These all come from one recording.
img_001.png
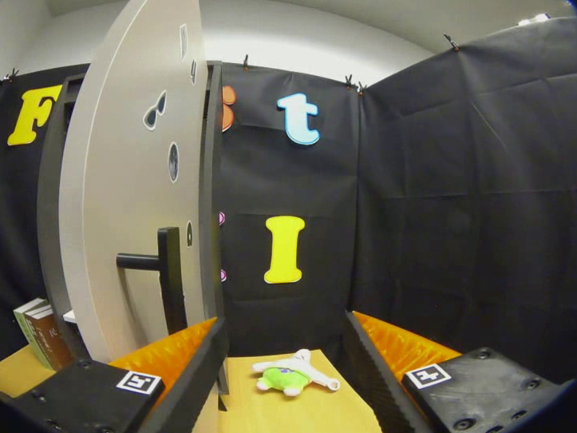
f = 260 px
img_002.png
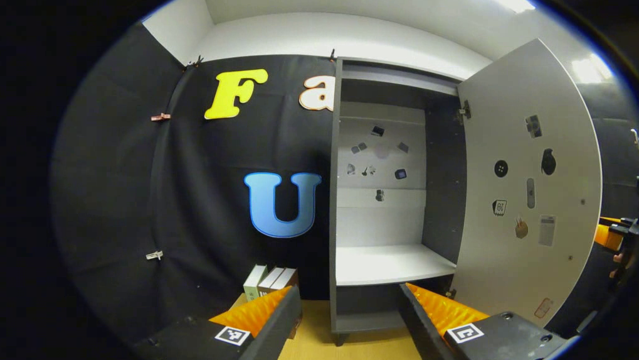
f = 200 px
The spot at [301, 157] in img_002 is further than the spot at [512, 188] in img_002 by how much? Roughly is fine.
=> 541 mm
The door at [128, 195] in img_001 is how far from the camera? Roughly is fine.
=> 160 mm
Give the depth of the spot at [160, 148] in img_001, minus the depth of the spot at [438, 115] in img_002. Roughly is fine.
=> -358 mm
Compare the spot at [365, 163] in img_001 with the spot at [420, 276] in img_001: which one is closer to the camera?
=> the spot at [420, 276] in img_001
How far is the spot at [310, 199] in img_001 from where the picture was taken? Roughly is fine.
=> 1051 mm
